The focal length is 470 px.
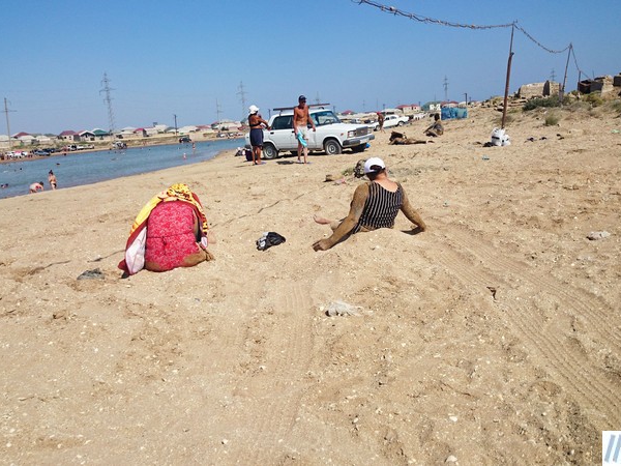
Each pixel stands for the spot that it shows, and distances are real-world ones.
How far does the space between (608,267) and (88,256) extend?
19.1ft

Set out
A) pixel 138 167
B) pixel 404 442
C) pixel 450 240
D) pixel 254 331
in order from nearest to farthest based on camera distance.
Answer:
pixel 404 442 < pixel 254 331 < pixel 450 240 < pixel 138 167

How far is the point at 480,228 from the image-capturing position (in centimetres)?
596

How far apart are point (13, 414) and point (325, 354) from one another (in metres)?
2.04

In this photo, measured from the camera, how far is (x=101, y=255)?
19.7 ft

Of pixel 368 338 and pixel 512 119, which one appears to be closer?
pixel 368 338

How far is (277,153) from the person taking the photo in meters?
17.4

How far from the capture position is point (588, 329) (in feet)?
11.2

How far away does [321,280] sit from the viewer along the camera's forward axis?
15.0 ft

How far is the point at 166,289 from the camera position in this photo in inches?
180

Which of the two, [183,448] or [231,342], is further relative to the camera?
[231,342]

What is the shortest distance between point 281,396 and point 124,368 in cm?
121

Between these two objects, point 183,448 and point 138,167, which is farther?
point 138,167

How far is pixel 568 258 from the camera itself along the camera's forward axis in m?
4.70

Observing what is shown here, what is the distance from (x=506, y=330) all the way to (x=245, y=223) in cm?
447

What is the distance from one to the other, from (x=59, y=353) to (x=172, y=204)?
201 centimetres

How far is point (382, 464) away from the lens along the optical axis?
237 centimetres

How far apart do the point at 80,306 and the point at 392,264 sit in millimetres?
3026

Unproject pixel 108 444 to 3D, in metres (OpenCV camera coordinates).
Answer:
(-1.15, 1.21, 2.61)

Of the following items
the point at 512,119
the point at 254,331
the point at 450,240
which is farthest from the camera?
the point at 512,119

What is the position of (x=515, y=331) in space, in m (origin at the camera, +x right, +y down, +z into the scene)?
(1.50, 0.72, 3.48)

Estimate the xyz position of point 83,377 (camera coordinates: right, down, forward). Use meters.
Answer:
(-1.61, 1.02, 3.23)

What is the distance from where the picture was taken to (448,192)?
795 cm
